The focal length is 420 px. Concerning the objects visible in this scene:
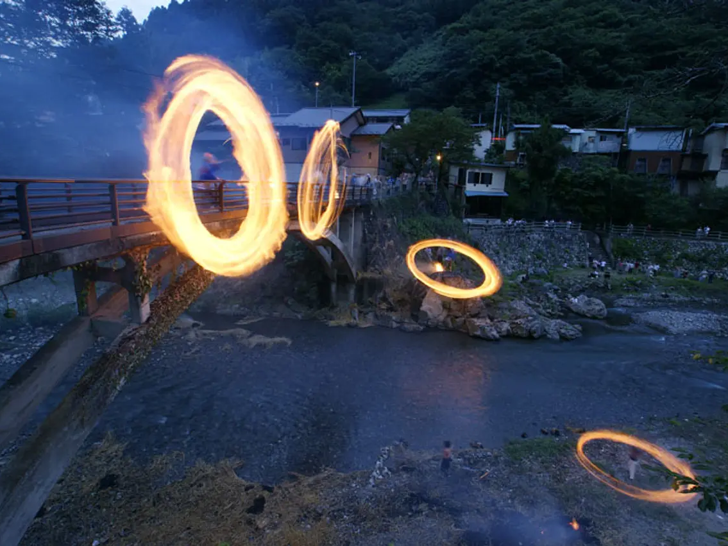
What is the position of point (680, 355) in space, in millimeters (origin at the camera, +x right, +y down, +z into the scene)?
(15385, 4019, 20430)

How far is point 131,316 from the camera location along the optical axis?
8630 mm

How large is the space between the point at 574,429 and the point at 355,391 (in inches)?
299

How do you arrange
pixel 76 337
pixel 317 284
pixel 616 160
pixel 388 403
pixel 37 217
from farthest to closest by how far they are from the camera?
pixel 616 160
pixel 317 284
pixel 388 403
pixel 76 337
pixel 37 217

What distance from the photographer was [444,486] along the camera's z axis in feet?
35.9

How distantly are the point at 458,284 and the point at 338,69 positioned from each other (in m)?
55.9

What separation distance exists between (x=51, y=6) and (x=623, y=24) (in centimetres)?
6088

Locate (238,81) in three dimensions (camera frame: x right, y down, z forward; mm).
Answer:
(-3435, -5237, 11419)

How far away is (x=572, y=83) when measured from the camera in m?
55.0

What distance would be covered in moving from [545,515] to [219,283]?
21.4 m

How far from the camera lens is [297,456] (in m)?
12.2

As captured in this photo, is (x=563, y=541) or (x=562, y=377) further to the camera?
(x=562, y=377)

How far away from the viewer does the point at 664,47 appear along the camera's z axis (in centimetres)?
835

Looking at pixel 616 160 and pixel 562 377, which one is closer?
pixel 562 377

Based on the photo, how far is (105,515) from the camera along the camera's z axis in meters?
9.56

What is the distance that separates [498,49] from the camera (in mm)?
56915

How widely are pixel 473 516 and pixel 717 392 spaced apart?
524 inches

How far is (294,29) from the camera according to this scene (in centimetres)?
7462

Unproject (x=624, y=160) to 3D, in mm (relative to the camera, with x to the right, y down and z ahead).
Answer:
(25714, -11151, 41519)

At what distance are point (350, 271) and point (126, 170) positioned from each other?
721 inches

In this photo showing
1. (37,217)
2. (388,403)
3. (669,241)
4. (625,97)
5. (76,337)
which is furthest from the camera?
(669,241)

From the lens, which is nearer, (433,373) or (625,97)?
(625,97)

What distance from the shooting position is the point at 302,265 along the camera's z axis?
2678 centimetres
